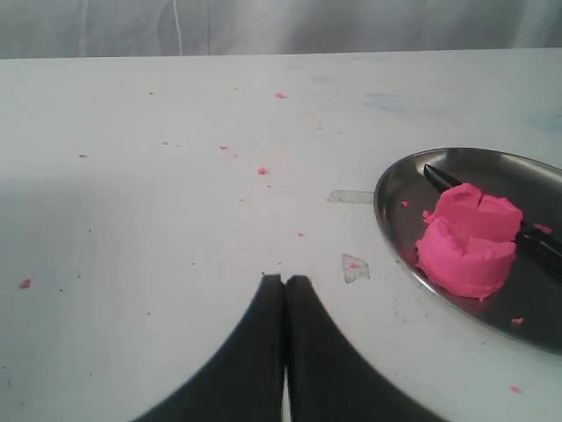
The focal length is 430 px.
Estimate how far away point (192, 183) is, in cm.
41.5
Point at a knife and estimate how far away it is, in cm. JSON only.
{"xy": [539, 245], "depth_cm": 37.5}
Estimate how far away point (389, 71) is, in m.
0.706
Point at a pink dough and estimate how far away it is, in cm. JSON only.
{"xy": [488, 217], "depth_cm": 36.7}
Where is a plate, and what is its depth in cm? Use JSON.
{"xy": [529, 296], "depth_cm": 33.4}
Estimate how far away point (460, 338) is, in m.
0.299
